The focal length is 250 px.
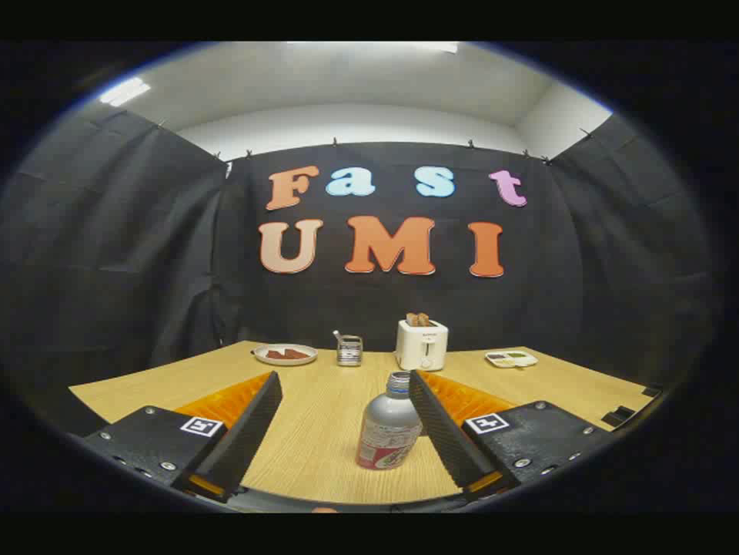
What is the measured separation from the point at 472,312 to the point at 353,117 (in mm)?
1215

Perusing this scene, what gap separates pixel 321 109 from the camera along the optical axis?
1.100 m

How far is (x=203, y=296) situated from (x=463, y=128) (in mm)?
1588

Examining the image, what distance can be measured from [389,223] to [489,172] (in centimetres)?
53.8

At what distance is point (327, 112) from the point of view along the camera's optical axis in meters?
1.096

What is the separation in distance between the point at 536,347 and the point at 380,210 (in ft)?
2.917

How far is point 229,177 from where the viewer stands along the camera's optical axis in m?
1.006

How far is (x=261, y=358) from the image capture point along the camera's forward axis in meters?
0.679

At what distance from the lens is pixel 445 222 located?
0.913 meters

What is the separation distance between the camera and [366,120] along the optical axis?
107.9cm

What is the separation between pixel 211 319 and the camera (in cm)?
92.6

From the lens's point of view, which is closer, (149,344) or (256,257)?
(149,344)

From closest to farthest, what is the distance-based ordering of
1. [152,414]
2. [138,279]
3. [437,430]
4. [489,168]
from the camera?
[152,414], [437,430], [138,279], [489,168]

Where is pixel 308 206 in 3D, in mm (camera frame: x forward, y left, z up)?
(970, 242, 336)

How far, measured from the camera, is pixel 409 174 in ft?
3.101

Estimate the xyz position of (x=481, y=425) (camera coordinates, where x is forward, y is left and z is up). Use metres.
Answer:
(0.068, -0.042, -0.058)

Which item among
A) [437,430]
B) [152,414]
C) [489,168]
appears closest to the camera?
[152,414]

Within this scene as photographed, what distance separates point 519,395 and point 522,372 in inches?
6.33

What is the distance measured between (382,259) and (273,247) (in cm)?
44.1

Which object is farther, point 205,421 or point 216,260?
point 216,260

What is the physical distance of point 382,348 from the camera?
890 mm

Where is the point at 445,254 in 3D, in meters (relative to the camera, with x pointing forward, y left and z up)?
(0.902, -0.282, 0.097)
